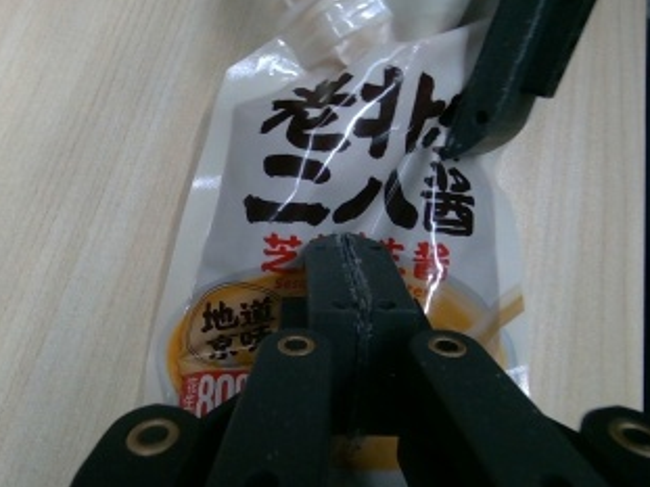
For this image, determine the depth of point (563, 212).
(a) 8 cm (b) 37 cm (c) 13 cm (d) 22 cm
(c) 13 cm

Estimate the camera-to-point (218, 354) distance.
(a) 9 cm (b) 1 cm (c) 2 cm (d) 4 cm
(a) 9 cm

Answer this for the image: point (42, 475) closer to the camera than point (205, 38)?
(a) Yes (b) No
(a) Yes

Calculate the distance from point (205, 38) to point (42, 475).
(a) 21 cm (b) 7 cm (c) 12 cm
(c) 12 cm

